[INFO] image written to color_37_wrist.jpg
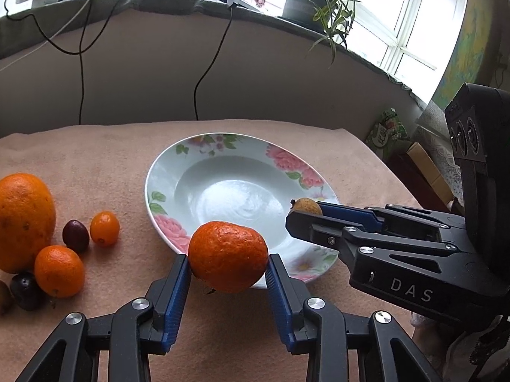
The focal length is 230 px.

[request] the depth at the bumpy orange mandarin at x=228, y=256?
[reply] It's roughly 9.8 centimetres from the lens.
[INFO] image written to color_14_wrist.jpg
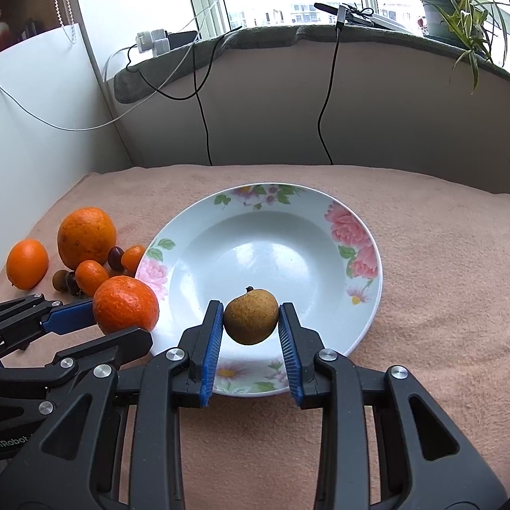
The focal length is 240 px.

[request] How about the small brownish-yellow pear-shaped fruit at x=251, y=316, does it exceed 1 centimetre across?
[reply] yes
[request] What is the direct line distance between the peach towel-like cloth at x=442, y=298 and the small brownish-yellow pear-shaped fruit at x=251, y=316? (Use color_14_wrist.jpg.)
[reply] Estimated: 15.2 centimetres.
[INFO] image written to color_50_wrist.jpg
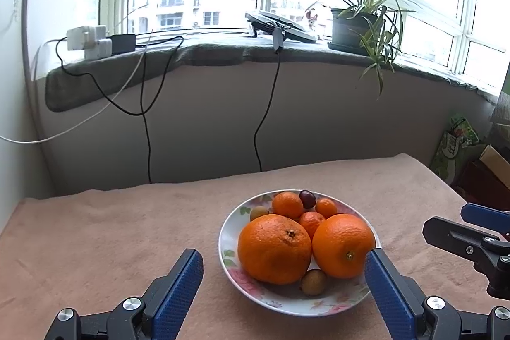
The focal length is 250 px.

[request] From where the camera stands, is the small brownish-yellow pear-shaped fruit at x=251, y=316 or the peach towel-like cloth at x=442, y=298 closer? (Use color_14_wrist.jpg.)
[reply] Closer: the small brownish-yellow pear-shaped fruit
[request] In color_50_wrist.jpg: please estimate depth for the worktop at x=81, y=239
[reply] About 25.0 centimetres from the camera.
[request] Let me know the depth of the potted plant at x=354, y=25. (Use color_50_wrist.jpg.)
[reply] About 50.9 centimetres from the camera.
